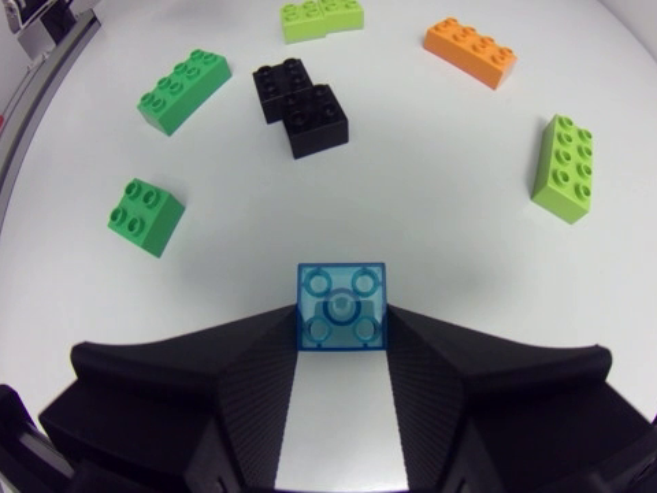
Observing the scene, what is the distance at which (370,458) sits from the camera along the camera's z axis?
11.4 cm

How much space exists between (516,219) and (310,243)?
4.31 inches

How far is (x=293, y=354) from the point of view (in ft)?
0.315

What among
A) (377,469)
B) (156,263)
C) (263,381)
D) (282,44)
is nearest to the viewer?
(263,381)

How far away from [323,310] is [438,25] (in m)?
0.206

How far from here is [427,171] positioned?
0.156 m

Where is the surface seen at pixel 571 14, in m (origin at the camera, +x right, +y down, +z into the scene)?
(0.321, -0.307, 0.228)

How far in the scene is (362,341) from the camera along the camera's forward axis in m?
0.102

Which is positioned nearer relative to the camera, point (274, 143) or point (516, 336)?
point (516, 336)

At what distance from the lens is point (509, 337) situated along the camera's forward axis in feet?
0.413

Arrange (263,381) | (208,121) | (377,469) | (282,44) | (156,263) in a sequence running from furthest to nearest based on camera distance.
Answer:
(282,44) > (208,121) > (156,263) > (377,469) > (263,381)

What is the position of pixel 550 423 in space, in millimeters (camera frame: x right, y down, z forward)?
(30, 25, 29)

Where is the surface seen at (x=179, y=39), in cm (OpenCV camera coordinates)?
(-14.5, -19.3, 22.3)

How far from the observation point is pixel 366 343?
102 millimetres

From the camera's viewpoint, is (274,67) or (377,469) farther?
(274,67)

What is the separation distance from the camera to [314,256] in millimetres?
146

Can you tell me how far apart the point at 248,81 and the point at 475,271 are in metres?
0.186

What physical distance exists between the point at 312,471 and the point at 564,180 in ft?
0.627

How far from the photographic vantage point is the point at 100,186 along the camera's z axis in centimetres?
17.2

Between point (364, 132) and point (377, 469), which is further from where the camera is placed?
point (364, 132)

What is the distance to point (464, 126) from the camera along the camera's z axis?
16.5 centimetres

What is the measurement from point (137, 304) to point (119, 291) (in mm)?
17

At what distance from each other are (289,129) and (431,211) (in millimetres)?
82
